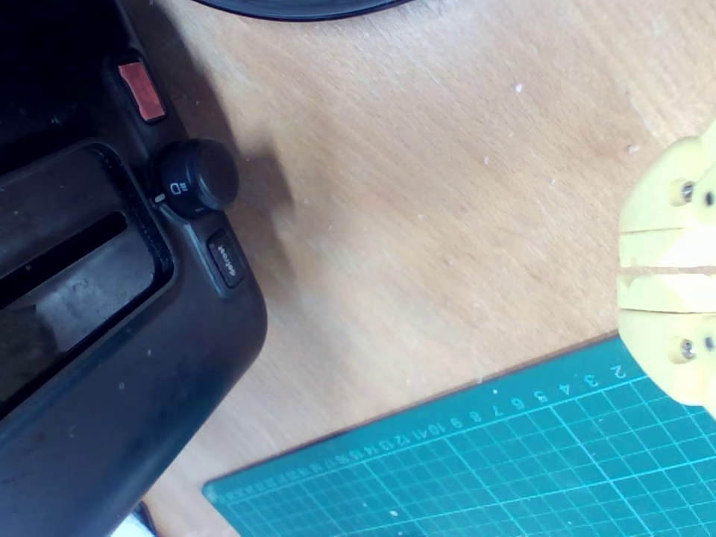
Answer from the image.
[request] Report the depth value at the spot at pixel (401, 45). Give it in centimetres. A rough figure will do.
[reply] 26
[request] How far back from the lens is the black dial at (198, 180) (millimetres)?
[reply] 248
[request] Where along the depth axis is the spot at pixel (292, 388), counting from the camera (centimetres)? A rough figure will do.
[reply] 40
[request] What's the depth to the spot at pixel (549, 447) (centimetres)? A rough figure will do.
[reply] 33
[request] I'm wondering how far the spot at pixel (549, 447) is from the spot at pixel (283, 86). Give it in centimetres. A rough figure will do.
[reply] 25
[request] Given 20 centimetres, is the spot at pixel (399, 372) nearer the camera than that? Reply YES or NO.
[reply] NO
